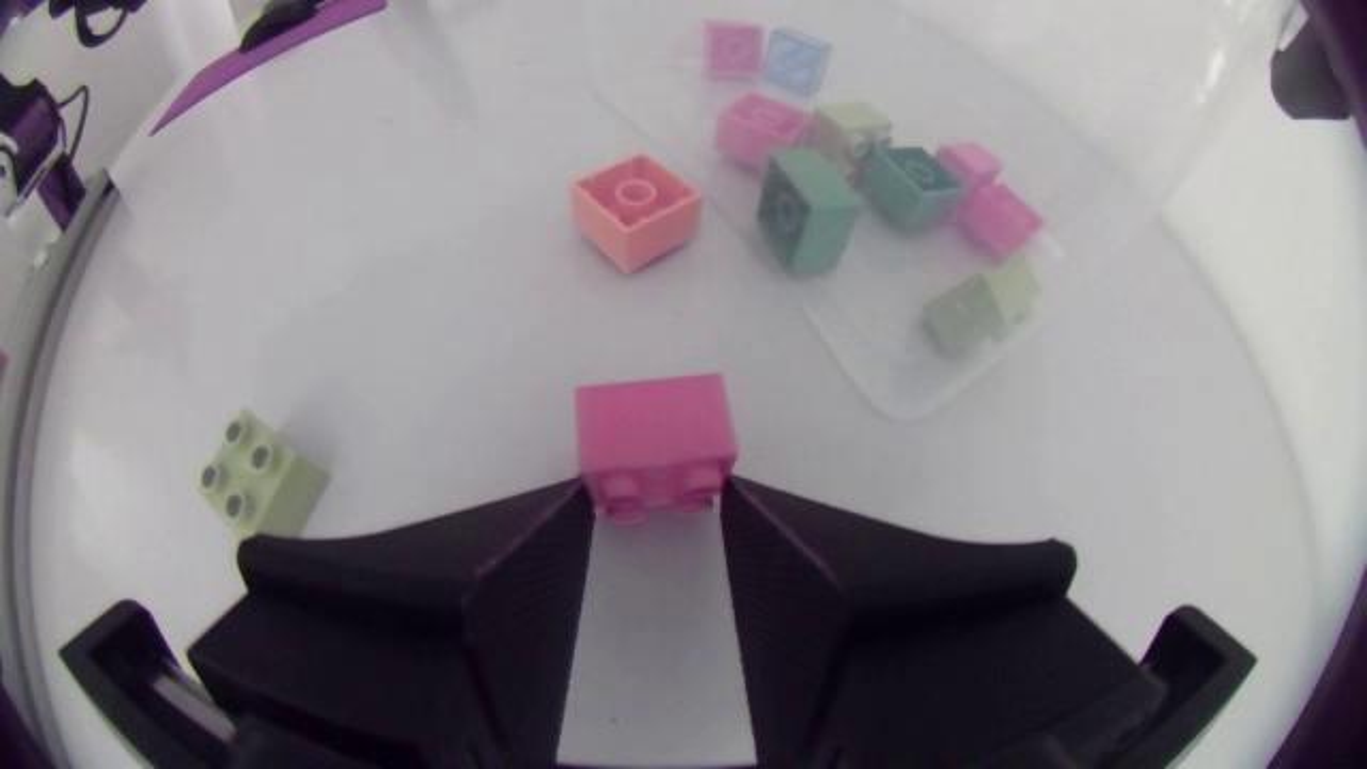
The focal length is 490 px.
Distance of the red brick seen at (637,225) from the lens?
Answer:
Roughly 14.2 centimeters.
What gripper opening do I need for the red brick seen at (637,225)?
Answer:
Roughly 3.7 centimeters.
